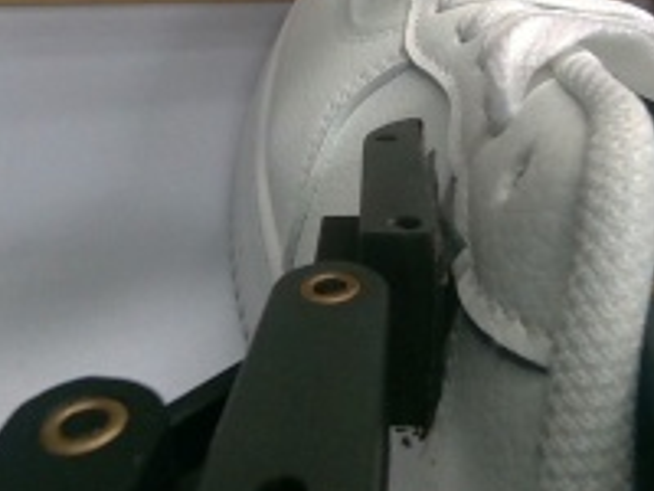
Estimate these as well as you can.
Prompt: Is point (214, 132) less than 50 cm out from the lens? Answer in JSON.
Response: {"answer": true}

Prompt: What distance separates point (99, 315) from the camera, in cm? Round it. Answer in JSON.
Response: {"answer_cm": 16}

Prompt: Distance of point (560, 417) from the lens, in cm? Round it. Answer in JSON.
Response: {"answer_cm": 7}

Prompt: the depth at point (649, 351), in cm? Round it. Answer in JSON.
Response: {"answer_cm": 7}

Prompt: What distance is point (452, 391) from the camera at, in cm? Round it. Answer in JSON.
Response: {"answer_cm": 9}

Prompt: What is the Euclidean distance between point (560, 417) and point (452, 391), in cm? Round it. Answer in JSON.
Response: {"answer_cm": 2}

